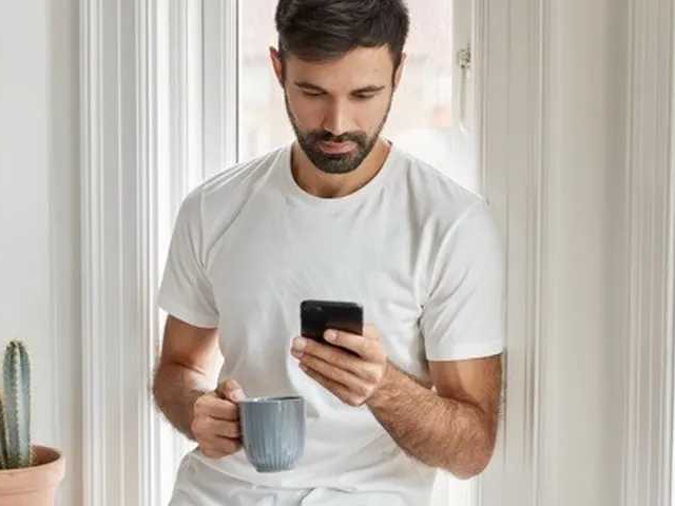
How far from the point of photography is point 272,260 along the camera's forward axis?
2221 millimetres

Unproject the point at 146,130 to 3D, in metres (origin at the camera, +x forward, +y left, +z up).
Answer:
(2.43, 0.34, 0.22)

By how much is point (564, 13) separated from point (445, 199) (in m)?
0.34

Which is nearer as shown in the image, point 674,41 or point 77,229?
point 674,41

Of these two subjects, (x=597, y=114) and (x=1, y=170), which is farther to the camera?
(x=1, y=170)

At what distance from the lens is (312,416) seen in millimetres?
2201

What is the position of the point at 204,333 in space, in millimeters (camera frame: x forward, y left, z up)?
(2388, 231, -140)

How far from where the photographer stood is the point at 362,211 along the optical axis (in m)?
2.19

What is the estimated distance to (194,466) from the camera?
2285mm

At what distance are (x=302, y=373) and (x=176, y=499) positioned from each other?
0.31m

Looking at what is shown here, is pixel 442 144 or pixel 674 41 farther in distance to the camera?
pixel 442 144

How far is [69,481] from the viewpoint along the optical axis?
2573 millimetres

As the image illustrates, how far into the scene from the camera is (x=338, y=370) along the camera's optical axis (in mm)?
1933

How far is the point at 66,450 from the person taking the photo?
257 centimetres

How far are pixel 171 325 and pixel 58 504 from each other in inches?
18.0

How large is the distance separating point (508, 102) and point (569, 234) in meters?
0.23

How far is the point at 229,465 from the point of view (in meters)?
2.23

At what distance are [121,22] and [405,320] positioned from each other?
0.76m

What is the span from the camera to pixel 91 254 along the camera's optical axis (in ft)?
8.19

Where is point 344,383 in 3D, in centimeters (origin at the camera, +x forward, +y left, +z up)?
(194, -1, -18)

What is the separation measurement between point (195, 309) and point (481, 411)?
20.8 inches
